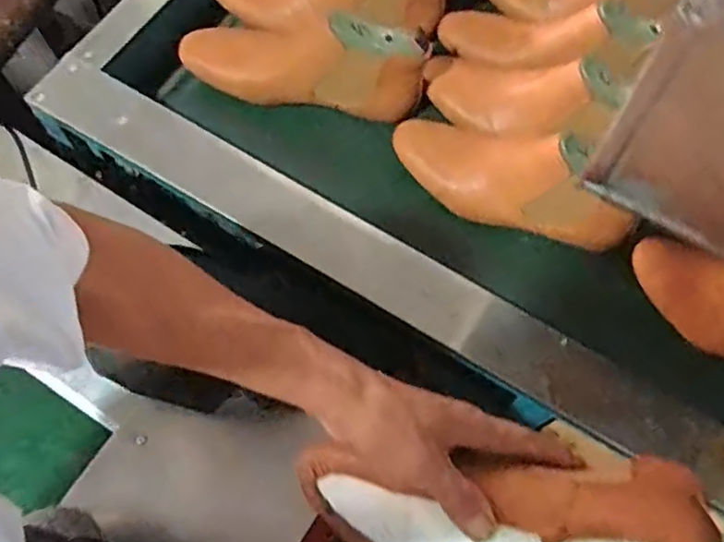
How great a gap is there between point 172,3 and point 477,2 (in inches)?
16.25

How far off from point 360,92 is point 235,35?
16.8 cm

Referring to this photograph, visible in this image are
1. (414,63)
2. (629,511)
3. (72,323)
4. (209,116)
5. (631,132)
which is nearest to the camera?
(631,132)

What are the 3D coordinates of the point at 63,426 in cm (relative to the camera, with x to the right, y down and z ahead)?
(-31.6, 16.5, 70.1)

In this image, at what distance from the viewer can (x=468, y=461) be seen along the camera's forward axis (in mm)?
455

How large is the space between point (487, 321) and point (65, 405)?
0.462 m

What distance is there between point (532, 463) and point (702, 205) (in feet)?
0.702

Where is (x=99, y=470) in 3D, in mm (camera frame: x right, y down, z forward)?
(-262, 200, 661)

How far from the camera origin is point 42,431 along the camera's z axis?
698 millimetres

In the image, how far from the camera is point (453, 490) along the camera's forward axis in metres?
0.416

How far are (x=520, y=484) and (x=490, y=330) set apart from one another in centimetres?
29.2

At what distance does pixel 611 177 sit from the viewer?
355 millimetres

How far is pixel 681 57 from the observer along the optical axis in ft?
0.895

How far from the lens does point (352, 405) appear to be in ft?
1.404

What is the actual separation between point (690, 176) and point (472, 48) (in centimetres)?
56.9

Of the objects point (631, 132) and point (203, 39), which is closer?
point (631, 132)

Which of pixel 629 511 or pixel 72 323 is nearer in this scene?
pixel 72 323

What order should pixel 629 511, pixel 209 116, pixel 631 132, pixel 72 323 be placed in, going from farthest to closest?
1. pixel 209 116
2. pixel 629 511
3. pixel 72 323
4. pixel 631 132

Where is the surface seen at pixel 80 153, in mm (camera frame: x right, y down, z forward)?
(-370, -154, 876)

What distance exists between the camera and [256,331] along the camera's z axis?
1.419 ft

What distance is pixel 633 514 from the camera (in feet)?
1.342

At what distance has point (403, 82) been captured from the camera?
780 mm
